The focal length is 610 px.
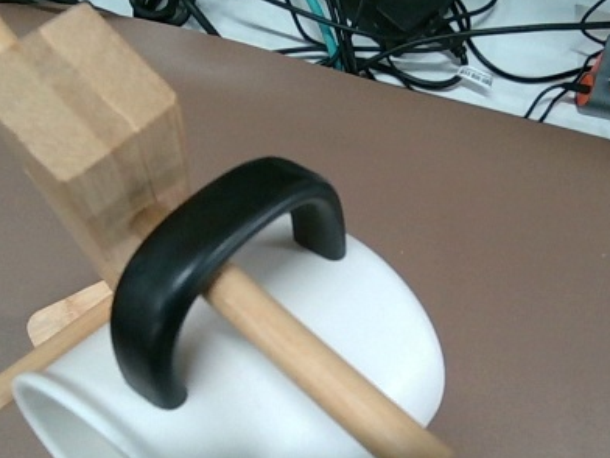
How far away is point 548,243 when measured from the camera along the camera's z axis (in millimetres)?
489

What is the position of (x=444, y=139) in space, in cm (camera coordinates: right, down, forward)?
(11.9, -7.5, 51.2)

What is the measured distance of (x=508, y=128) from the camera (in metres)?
0.52

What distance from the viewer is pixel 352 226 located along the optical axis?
0.47 metres

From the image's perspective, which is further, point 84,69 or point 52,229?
point 52,229

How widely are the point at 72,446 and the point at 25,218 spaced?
30.0cm

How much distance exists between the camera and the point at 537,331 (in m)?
0.46

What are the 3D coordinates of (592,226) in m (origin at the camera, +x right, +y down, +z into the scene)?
(0.246, -0.002, 0.500)

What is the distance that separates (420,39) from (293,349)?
1.561ft

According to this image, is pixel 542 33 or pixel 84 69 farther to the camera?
pixel 542 33

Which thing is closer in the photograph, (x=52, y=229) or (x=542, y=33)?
(x=52, y=229)

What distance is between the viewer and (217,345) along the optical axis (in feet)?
0.45

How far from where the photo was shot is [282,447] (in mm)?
128

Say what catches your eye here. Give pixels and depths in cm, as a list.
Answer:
- cup (262, 418): 12.9 cm

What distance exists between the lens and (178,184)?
13.3cm

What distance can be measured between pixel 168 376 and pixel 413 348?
0.217 feet

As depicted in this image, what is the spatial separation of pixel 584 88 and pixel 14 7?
0.48 m

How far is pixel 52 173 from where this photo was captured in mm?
102
